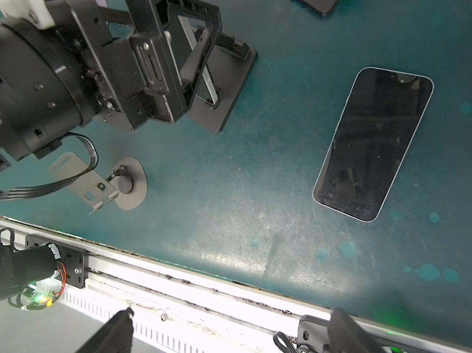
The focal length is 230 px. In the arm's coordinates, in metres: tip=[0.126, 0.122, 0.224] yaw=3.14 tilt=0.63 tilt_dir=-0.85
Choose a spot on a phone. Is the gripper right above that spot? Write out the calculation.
Phone: pixel (389, 97)
Going straight down, the gripper lands at: (304, 231)
Gap right in the picture ~ 0.086 m
Gap up in the picture ~ 0.138 m
Picture right, in the arm's axes = (cos(yaw), sin(yaw)) = (cos(3.14), sin(3.14)) = (-1.000, 0.002)
Picture up, in the arm's axes = (-sin(yaw), cos(yaw)) = (-0.002, -1.000)
Move = gap right * picture right + gap up * picture up = 0.086 * (-1.000, 0.002) + 0.138 * (-0.002, -1.000) = (-0.086, -0.138) m
New position = tip + move = (0.126, 0.122) + (-0.086, -0.138) = (0.040, -0.016) m
Distance to move = sqrt((-0.086)**2 + (-0.138)**2) = 0.163 m
Lined up (within 0.02 m)? 0.163 >= 0.02, so no
